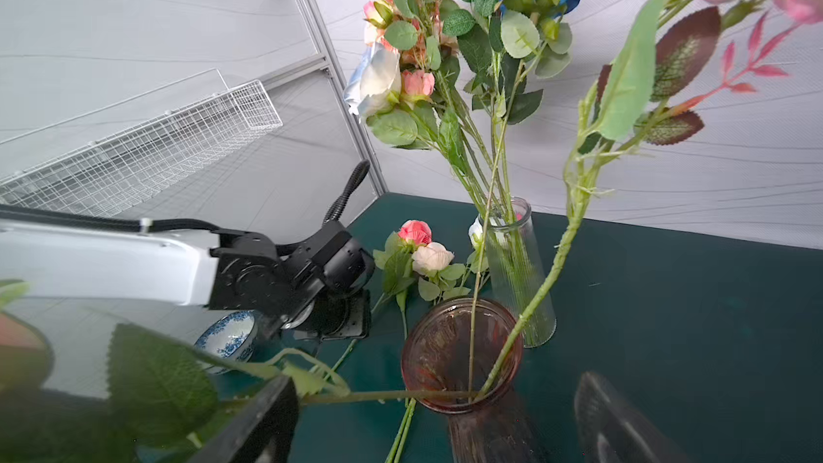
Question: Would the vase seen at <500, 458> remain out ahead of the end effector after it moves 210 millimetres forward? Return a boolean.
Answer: False

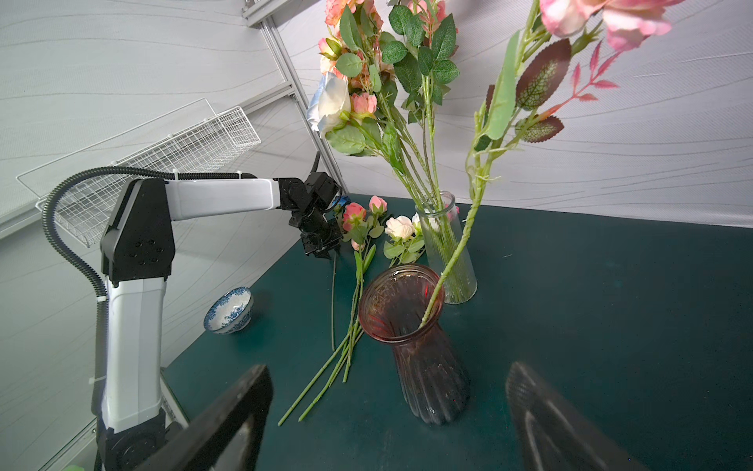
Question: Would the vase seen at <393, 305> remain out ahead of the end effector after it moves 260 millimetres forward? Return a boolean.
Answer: False

